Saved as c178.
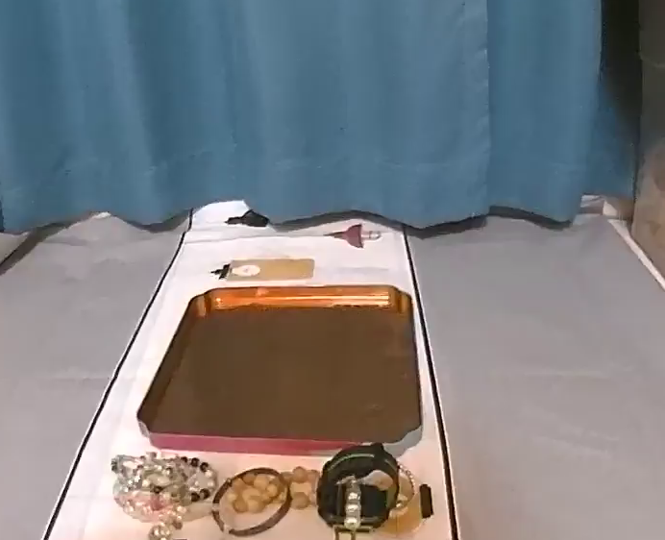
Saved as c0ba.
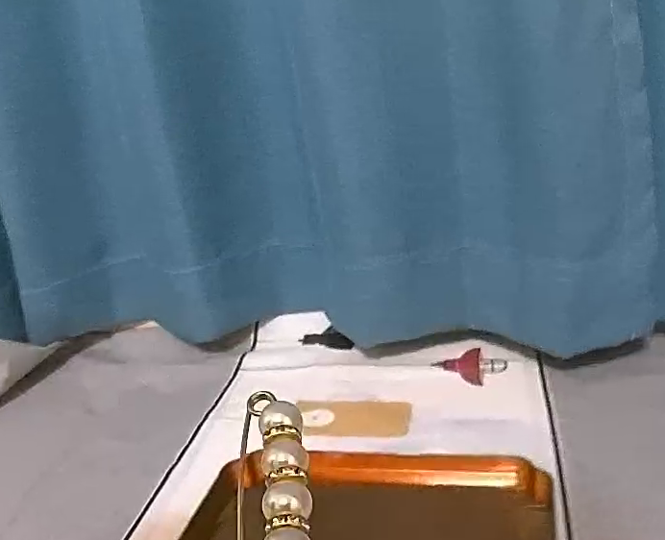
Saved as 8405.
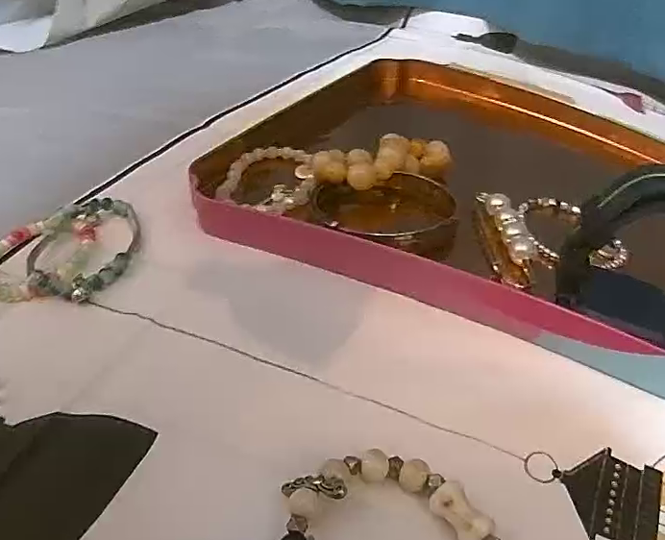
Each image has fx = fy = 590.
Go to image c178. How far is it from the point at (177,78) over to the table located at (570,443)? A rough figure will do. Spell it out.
sixty-eight centimetres
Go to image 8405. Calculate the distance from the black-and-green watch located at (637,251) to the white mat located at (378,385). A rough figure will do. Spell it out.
sixteen centimetres
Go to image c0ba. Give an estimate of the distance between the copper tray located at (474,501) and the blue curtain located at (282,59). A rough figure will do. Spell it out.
forty-five centimetres
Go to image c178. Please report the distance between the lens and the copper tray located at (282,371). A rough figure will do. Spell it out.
fifty-eight centimetres
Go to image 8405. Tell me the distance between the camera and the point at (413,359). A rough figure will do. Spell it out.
eighteen centimetres
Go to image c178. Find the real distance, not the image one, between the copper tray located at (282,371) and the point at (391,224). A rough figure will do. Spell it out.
thirty-seven centimetres
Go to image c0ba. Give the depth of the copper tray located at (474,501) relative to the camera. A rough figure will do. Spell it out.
thirty-nine centimetres
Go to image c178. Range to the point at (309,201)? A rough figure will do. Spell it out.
eighty-three centimetres
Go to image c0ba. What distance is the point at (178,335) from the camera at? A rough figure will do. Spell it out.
seventy centimetres
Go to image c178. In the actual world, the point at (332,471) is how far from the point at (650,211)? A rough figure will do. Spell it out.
sixty-five centimetres
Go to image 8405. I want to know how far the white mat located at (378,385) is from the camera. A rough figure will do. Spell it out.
seventeen centimetres
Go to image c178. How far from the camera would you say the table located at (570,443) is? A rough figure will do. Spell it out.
forty-seven centimetres
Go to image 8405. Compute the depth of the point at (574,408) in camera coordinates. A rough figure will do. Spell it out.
seventeen centimetres
